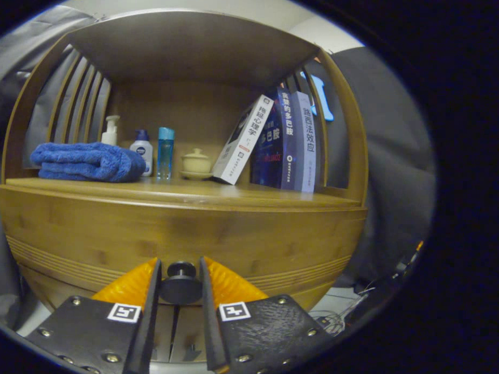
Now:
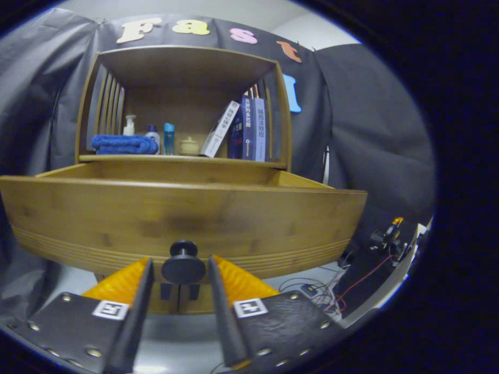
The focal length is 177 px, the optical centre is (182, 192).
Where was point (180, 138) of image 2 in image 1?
[182, 151]
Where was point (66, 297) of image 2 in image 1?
on the gripper
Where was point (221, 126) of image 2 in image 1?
[247, 133]
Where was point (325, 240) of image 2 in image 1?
moved
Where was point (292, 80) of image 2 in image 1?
[321, 82]
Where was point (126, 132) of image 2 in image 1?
[105, 140]
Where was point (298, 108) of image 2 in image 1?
[330, 115]
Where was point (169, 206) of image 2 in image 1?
moved
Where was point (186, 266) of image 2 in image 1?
moved
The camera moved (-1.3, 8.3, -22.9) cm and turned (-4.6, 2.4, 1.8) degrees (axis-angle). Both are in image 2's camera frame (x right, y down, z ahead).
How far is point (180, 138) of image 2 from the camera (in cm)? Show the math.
Match in image 1: (182, 151)
Lens distortion: too large to triangulate
Depth ≈ 72.9 cm
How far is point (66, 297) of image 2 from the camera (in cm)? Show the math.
Match in image 1: it moves with the camera, so can't triangulate
Depth ≈ 6.4 cm
